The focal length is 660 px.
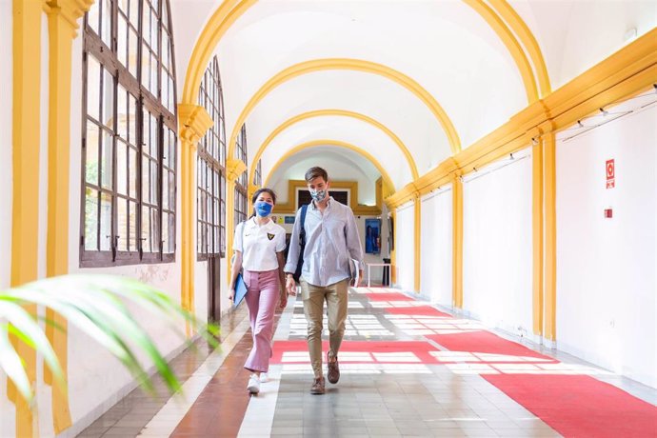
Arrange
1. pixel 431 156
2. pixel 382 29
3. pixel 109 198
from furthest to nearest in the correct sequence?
pixel 431 156
pixel 382 29
pixel 109 198

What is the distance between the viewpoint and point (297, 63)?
12.5 metres

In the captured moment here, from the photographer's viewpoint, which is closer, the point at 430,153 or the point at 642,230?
the point at 642,230

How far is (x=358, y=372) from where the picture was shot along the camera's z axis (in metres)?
5.70

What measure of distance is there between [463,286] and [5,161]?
9992 mm

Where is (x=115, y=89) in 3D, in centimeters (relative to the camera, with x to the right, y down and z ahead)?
(-158, -96, 489)

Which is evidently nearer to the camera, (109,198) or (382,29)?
(109,198)

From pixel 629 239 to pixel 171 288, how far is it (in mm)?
4447

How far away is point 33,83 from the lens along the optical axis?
10.4ft

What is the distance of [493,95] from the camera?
10.2 metres

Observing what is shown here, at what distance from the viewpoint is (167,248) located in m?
6.74

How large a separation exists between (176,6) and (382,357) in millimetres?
4472

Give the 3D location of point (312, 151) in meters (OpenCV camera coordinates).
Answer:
(-0.67, -2.84, 27.92)

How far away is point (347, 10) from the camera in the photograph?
10070 mm

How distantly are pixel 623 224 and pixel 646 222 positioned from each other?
0.42 meters

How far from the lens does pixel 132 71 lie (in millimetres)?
5504

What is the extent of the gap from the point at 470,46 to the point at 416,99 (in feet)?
15.2

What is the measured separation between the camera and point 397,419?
4109 mm

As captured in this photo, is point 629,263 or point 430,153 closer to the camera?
point 629,263

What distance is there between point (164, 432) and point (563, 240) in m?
5.25

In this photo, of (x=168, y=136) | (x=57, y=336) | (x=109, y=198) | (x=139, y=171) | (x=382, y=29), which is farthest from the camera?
(x=382, y=29)

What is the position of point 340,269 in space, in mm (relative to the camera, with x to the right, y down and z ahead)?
(87, 372, 4816)

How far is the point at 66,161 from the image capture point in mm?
3598
